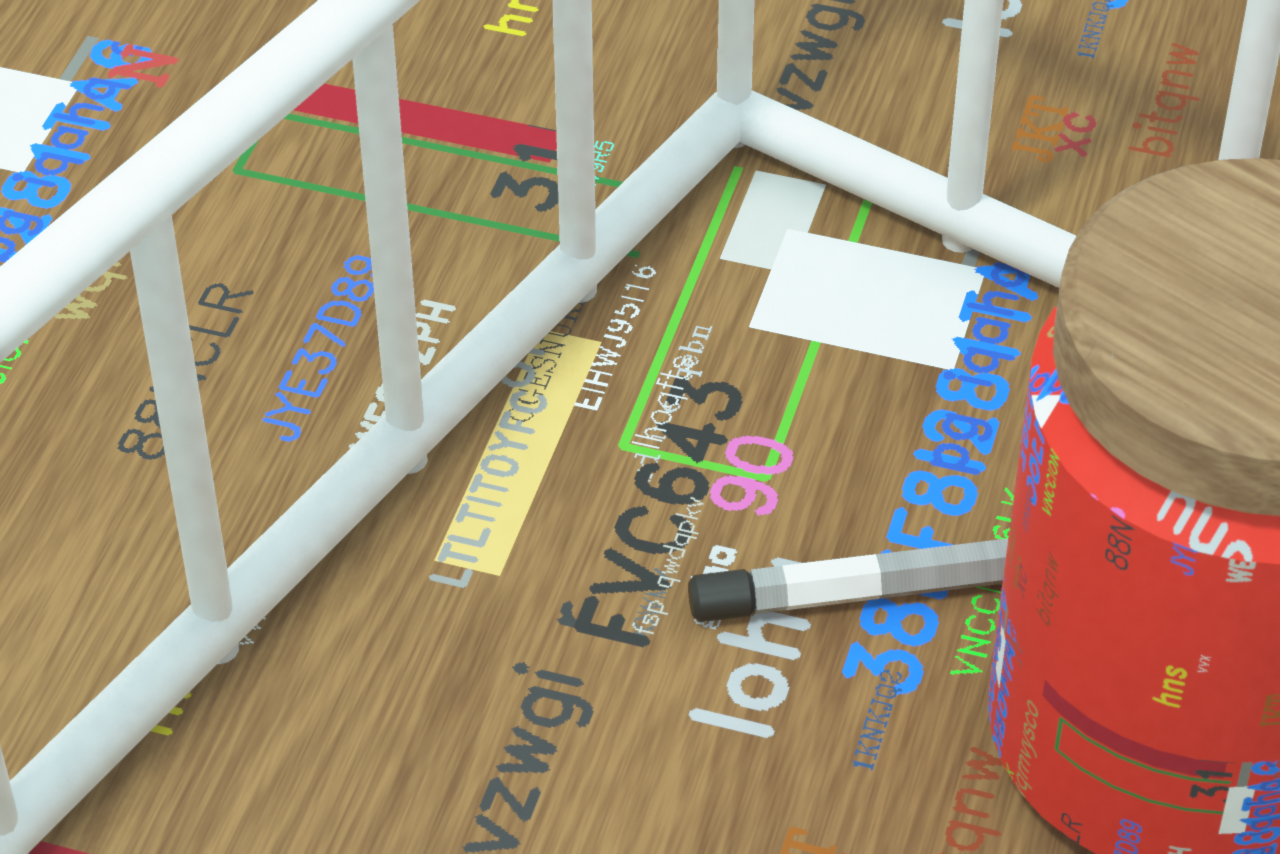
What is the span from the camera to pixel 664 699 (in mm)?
511

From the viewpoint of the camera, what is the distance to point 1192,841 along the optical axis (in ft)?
1.545

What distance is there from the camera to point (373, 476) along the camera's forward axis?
531mm

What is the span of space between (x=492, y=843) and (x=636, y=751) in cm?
2.9

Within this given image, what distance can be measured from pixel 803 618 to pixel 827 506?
0.085ft

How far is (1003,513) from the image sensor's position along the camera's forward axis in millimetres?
538

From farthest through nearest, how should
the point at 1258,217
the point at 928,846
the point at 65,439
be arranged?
the point at 65,439 → the point at 928,846 → the point at 1258,217

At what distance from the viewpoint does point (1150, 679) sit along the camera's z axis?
0.447m

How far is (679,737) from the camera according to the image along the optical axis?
505 millimetres

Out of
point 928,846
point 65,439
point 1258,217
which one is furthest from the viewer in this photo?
point 65,439

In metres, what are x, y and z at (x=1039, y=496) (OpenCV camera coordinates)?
(0.058, 0.010, 0.446)

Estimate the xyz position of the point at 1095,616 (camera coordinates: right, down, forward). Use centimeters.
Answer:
(6.6, 2.7, 44.6)

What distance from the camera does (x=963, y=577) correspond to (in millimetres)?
521

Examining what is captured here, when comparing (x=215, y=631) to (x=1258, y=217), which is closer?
(x=1258, y=217)

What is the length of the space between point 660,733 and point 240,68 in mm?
132

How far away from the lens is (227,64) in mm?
620

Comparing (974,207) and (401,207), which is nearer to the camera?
(401,207)

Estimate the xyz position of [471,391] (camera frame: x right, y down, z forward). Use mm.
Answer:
(-30, -6, 546)

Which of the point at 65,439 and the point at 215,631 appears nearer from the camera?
the point at 215,631

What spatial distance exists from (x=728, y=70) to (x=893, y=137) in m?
0.038

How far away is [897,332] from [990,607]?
6.7 cm

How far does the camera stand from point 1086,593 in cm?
44.4
